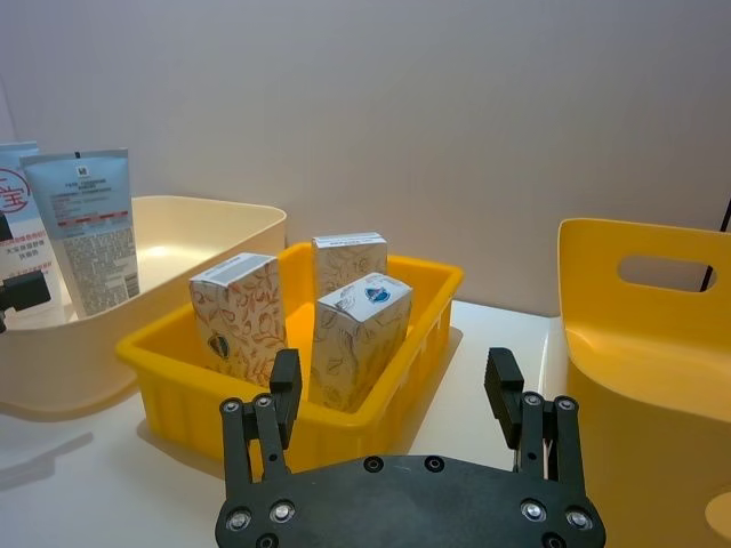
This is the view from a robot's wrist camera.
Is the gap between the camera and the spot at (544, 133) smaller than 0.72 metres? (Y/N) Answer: Y.
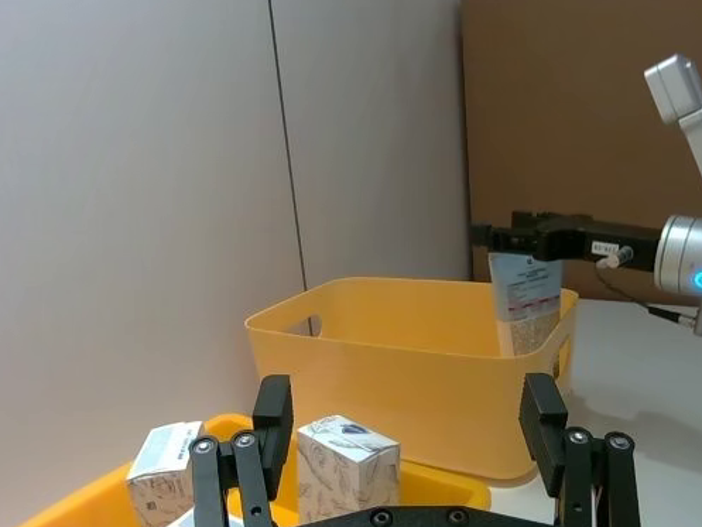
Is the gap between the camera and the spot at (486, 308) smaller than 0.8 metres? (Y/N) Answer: Y.
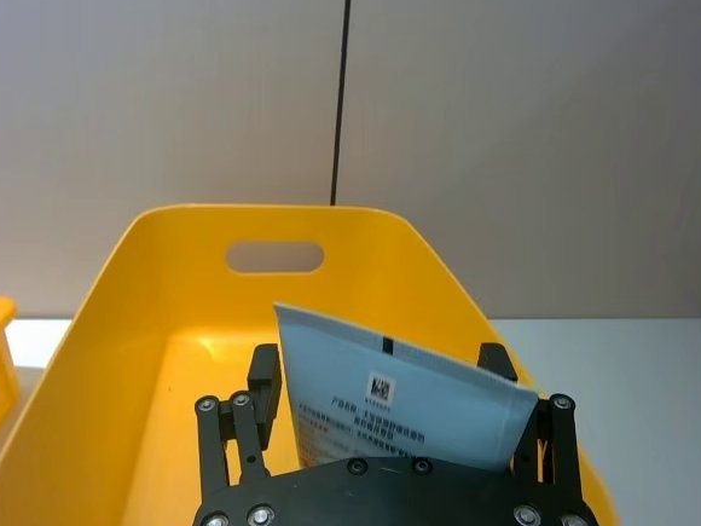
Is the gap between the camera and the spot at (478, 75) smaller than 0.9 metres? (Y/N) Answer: Y.
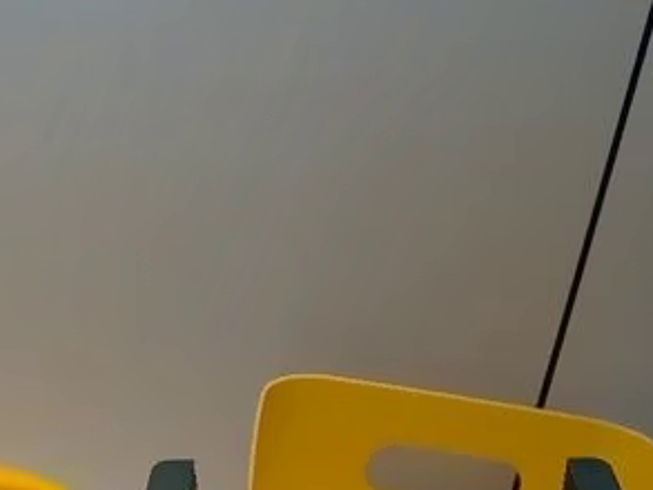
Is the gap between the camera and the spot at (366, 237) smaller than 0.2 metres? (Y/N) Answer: N.
